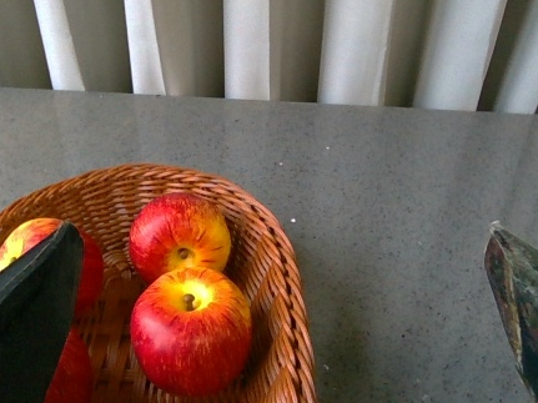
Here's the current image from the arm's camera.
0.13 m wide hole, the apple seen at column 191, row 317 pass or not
yes
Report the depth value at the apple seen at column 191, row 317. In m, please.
0.273
